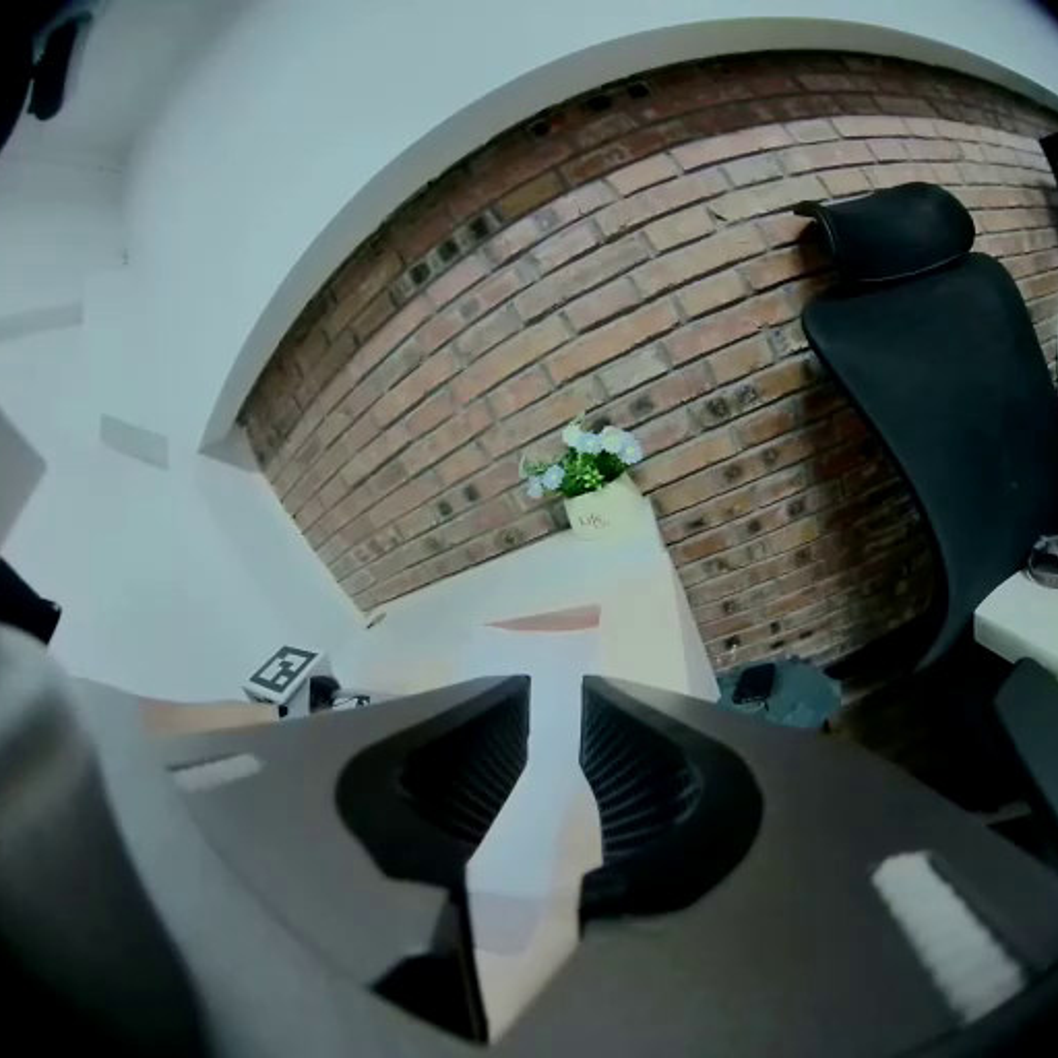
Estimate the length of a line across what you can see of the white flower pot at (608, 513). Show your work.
Real size: about 12.0 cm
Edge pixels: (570, 526), (641, 497)
Size in the image = sqrt((641 - 570)^2 + (526 - 497)^2) = 77 px
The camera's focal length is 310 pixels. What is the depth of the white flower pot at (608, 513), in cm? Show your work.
Distance from the camera = focal length * real size / size in the image = 310 * 12.0 / 77 = 48.3 cm
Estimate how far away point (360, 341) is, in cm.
51.8
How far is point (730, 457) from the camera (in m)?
0.498
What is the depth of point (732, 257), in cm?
36.0
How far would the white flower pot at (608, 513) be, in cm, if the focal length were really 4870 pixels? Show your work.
Distance from the camera = focal length * real size / size in the image = 4870 * 12.0 / 77 = 759.0 cm
